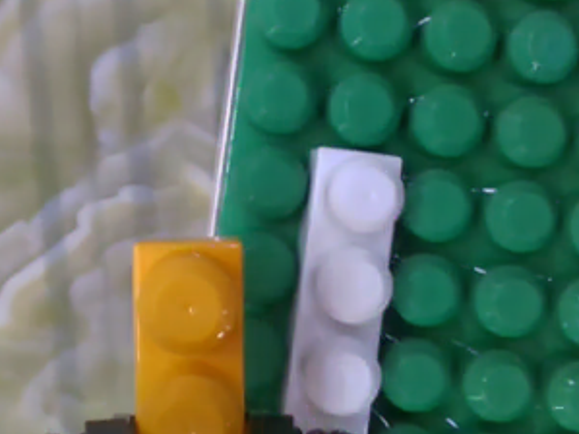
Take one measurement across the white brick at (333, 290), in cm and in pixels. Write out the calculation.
Real size: about 3.2 cm
Endpoints: (299, 285), (389, 298)
Size in the image = sqrt((389 - 299)^2 + (298 - 285)^2) = 91 px
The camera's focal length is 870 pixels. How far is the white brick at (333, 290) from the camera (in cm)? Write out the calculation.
Distance from the camera = focal length * real size / size in the image = 870 * 3.2 / 91 = 30.6 cm
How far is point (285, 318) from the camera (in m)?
0.321
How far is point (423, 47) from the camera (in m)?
0.322
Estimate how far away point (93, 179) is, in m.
0.375
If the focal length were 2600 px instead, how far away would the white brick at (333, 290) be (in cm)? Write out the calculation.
Distance from the camera = focal length * real size / size in the image = 2600 * 3.2 / 91 = 91.4 cm
